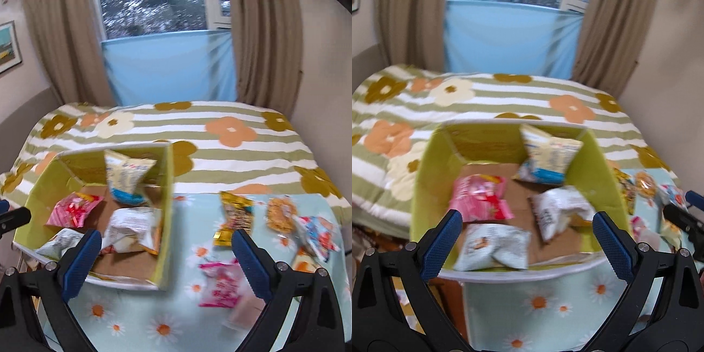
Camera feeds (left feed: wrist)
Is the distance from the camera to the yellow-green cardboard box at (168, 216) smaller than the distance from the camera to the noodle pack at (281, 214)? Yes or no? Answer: yes
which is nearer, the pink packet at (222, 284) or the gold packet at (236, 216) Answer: the pink packet
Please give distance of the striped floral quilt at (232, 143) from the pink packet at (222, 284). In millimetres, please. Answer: roughly 708 millimetres
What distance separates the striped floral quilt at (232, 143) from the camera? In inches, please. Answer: roughly 31.6 inches
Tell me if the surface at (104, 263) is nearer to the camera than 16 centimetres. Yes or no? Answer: no
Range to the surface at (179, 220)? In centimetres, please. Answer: roughly 34.7 centimetres
